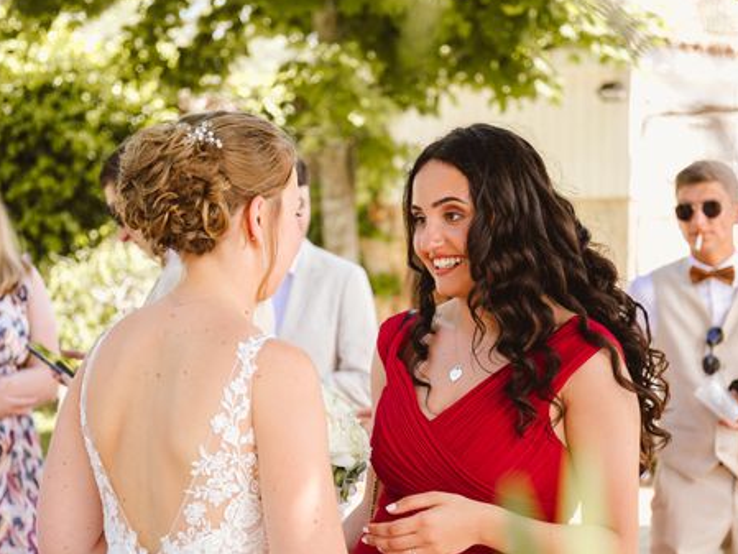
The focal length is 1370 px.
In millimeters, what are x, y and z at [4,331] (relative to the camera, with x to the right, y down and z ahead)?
(-1158, 172, 4362)

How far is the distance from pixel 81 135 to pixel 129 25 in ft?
12.7

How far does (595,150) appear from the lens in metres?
14.0

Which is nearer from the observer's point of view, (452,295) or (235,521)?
(235,521)

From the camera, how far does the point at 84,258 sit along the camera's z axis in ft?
42.0

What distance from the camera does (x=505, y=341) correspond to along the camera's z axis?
2.29 m

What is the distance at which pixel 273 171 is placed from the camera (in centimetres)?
200

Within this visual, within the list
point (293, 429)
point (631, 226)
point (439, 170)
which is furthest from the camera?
point (631, 226)

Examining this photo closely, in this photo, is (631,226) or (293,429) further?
(631,226)

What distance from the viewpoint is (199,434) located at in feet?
6.13

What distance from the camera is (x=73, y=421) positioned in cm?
206

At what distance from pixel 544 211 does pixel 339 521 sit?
0.77 meters

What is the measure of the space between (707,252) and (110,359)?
2.66m

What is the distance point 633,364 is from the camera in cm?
235

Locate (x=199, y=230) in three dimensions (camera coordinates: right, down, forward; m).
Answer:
(-0.24, -0.06, 1.94)

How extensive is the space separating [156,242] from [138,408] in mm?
242

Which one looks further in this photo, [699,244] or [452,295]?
[699,244]

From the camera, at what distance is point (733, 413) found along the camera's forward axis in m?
4.04

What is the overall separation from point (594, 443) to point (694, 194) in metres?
2.24

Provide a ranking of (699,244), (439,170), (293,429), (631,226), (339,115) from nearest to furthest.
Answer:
(293,429) → (439,170) → (699,244) → (339,115) → (631,226)

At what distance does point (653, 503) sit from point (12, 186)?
393 inches

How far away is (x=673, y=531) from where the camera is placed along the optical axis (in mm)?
4175

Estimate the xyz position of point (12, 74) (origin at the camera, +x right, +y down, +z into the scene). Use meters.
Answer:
(-3.26, -1.85, 12.64)
